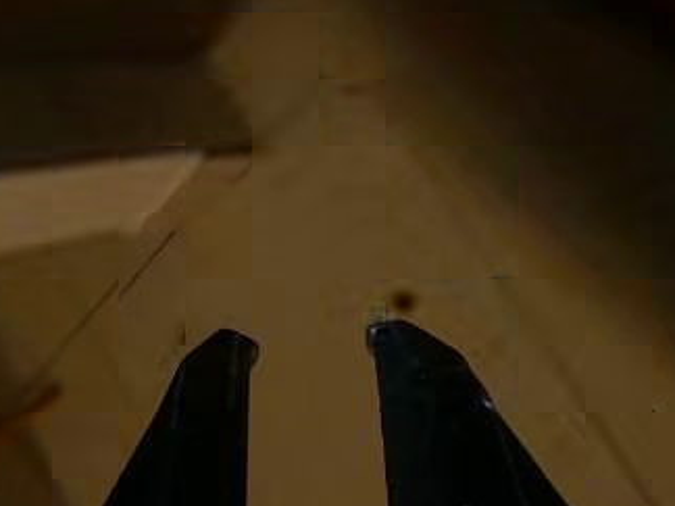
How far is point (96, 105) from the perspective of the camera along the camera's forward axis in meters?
0.746

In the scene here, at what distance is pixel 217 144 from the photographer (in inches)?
32.92

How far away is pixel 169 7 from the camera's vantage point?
833 mm

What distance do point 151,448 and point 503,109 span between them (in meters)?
0.753

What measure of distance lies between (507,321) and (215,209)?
37.5 cm

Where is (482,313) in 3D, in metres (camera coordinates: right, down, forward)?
(0.132, 0.055, 0.806)

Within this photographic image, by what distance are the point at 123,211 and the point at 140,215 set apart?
43mm

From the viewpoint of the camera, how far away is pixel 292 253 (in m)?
0.928

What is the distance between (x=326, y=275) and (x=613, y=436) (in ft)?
1.038

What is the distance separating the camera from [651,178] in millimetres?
807

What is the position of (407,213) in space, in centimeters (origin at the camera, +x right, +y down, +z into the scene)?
(6.6, -3.8, 83.0)

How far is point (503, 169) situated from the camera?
791mm

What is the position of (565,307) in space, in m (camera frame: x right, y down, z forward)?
(0.203, 0.048, 0.789)

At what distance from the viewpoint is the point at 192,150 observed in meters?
0.803

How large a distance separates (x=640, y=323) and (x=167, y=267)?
1.863 ft

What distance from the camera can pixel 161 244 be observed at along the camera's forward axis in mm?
1075

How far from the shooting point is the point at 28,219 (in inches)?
29.48

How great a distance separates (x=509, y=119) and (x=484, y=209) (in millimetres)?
87
